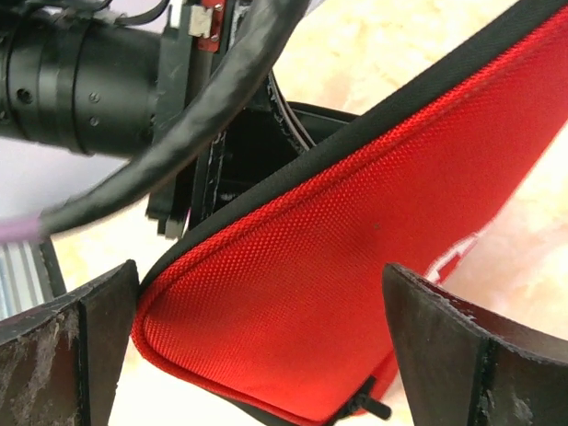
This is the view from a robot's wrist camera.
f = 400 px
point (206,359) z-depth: 15.9 centimetres
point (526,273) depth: 36.0 centimetres
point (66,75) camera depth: 14.5 centimetres
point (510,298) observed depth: 35.7 centimetres
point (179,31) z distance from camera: 13.2 centimetres
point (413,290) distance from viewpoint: 11.8 centimetres
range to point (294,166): 11.9 centimetres
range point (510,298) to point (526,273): 2.7 centimetres
